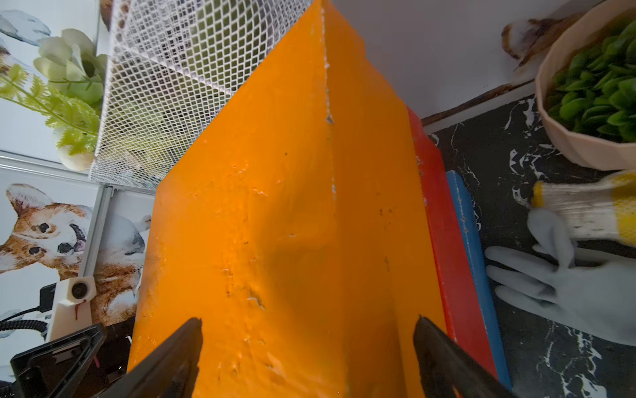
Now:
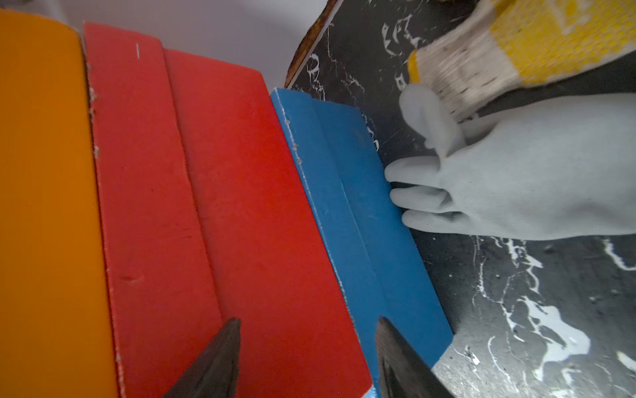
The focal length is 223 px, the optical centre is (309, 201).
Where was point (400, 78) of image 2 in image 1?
[517, 191]
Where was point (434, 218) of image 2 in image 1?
[526, 299]
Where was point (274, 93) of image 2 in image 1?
[453, 175]
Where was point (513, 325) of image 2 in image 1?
[567, 392]
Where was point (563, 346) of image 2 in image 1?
out of view
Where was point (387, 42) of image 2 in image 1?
[512, 162]
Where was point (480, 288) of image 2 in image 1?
[546, 359]
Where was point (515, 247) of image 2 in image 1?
[583, 339]
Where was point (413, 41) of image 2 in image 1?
[537, 173]
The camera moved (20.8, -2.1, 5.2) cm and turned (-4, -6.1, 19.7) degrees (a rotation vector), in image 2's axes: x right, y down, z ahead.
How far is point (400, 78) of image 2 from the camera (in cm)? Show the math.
Match in image 1: (517, 191)
Lens distortion: small, but non-square pixels can throw off triangulation
Depth ~ 22.6 cm
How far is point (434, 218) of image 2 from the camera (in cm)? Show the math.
Match in image 1: (526, 299)
Lens distortion: small, but non-square pixels can throw off triangulation
Depth ~ 19.9 cm
